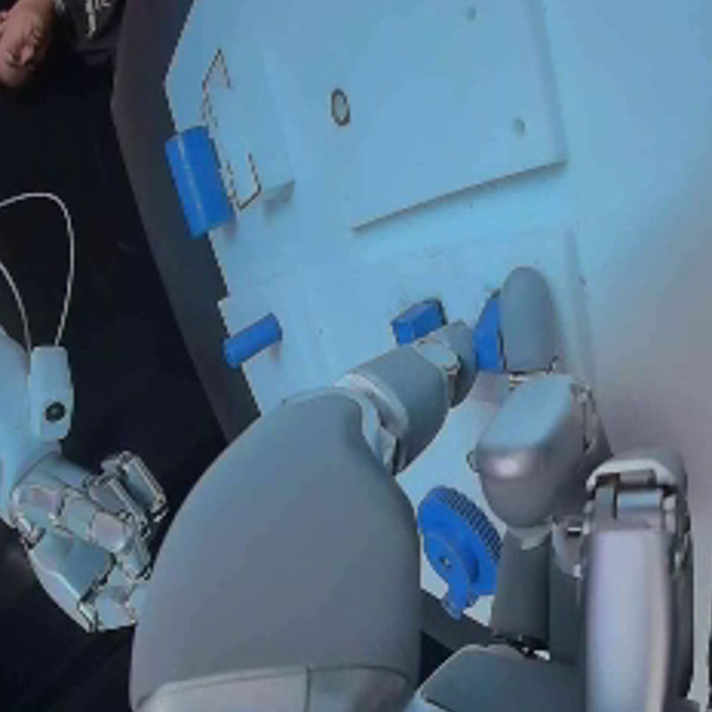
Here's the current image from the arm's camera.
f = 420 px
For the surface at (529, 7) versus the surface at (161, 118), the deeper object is the surface at (161, 118).
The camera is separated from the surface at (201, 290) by 48.4 centimetres.
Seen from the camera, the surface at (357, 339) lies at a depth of 22.9 centimetres.
